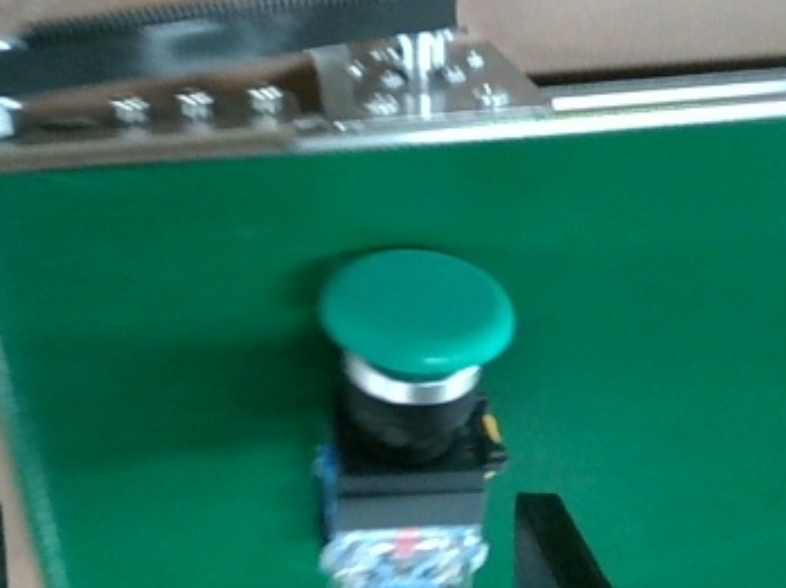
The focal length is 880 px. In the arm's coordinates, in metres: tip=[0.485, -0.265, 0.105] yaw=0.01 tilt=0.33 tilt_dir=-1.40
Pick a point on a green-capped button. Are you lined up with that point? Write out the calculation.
Green-capped button: pixel (420, 314)
Where the gripper would land: (264, 375)
Error right in the picture ≈ 0.034 m
Error up in the picture ≈ 0.024 m
Picture right, in the arm's axes = (cos(yaw), sin(yaw)) = (cos(0.01), sin(0.01)) = (1.000, 0.010)
Picture up, in the arm's axes = (-sin(yaw), cos(yaw)) = (-0.010, 1.000)
Move = error right × picture right + error up × picture up = 0.034 × (1.000, 0.010) + 0.024 × (-0.010, 1.000) = (0.034, 0.024) m
New position = tip + move = (0.485, -0.265) + (0.034, 0.024) = (0.519, -0.241) m
Length of the move = √(0.034² + 0.024²) = 0.042 m
Lined up (within 0.02 m)? 0.042 ≥ 0.02, so no
